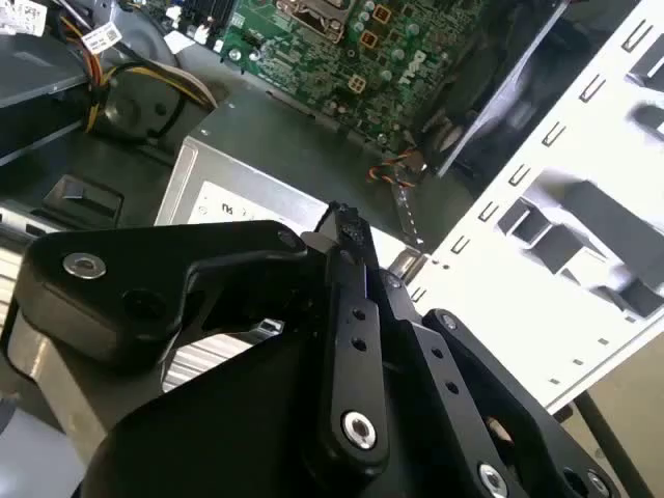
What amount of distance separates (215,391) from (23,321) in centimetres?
3.5

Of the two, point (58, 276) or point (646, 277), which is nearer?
point (58, 276)

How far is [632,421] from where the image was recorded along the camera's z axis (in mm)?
1877

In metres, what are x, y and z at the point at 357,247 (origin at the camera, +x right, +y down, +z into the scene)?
(0.009, 0.000, 0.135)

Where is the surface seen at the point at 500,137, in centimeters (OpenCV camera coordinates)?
(8.3, -5.4, 19.9)

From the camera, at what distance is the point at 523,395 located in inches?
3.74

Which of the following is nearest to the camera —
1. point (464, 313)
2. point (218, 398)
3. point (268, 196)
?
point (218, 398)

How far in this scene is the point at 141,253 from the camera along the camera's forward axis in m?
0.080

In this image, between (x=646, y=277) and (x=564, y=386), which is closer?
(x=646, y=277)

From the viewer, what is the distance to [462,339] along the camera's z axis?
0.107 metres

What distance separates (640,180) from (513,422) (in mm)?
377

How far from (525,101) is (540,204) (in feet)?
0.723

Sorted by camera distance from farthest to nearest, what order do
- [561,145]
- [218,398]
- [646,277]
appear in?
[646,277] → [561,145] → [218,398]

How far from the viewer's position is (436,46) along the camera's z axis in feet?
0.998

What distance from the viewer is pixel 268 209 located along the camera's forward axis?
0.220 m

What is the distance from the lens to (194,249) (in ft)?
0.289

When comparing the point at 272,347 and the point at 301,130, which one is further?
the point at 301,130

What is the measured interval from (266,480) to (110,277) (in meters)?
0.042

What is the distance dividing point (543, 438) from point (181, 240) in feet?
0.281

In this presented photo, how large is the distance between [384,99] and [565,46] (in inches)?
6.33

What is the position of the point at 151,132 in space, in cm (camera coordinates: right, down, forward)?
(-15.4, -10.0, 35.2)

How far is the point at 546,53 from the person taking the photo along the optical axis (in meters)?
0.182

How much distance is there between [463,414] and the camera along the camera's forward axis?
0.245ft
